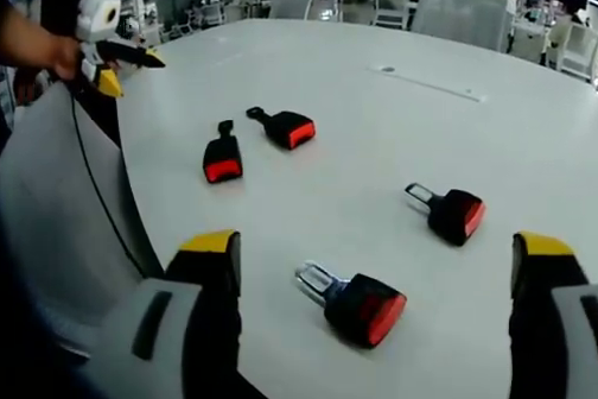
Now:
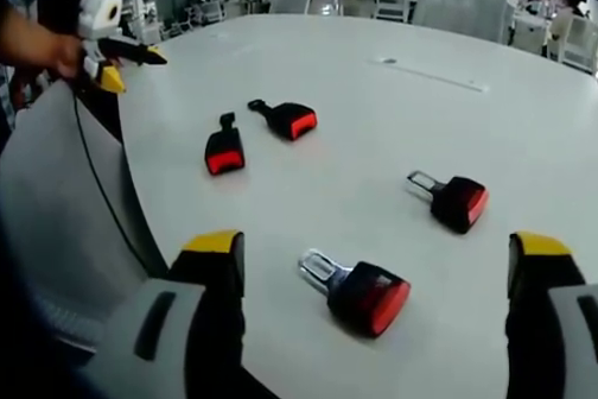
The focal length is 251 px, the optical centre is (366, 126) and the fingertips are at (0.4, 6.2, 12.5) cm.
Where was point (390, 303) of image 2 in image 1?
[387, 315]
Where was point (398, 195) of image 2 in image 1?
[395, 207]
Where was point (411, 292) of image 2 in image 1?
[406, 305]
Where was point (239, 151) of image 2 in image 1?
[237, 159]
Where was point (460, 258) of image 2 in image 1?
[457, 270]
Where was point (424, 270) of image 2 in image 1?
[421, 281]
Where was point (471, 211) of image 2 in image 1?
[468, 224]
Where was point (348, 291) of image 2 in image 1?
[345, 302]
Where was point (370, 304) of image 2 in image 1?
[367, 315]
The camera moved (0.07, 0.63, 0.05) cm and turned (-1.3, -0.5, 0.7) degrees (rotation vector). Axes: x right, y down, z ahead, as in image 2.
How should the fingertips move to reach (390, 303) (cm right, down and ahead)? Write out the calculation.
In image 1: (387, 315)
Lens distortion: too large to triangulate
Depth: about 13.4 cm
Right of the camera: about 1.6 cm
Down from the camera: about 11.6 cm
From the fingertips = (right, down, depth) - fingertips = (1.6, 11.6, 13.4) - (0.4, 6.2, 12.5) = (1.2, 5.4, 0.9) cm
Between the fingers? no
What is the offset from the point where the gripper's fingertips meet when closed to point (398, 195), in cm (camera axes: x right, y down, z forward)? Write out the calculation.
In image 1: (395, 207)
Lens distortion: small
Corrected for the turn = (395, 207) rotated by (1.3, 0.5, -0.7) degrees = (398, 200)
Parallax in y = 200 - 195 = 5 px, too small to triangulate
Depth: about 25.8 cm
Right of the camera: about 3.3 cm
Down from the camera: about 7.3 cm
From the fingertips = (right, down, depth) - fingertips = (3.3, 7.3, 25.8) - (0.4, 6.2, 12.5) = (2.9, 1.1, 13.3) cm
Between the fingers? no
